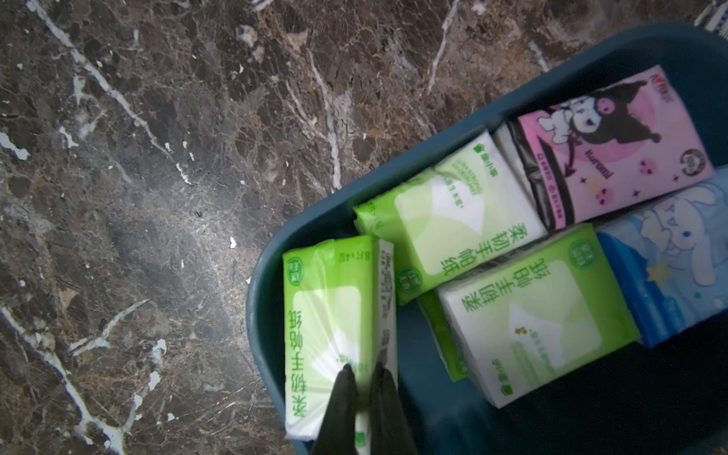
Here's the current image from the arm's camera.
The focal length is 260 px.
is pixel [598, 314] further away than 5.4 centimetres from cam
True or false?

True

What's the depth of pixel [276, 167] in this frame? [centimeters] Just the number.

18.2

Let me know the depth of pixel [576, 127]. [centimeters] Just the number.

11.5

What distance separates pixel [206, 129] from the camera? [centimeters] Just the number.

18.4

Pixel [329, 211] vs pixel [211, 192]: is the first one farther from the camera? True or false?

False

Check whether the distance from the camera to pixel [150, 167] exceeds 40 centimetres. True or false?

False

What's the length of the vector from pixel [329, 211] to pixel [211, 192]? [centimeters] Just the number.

11.9

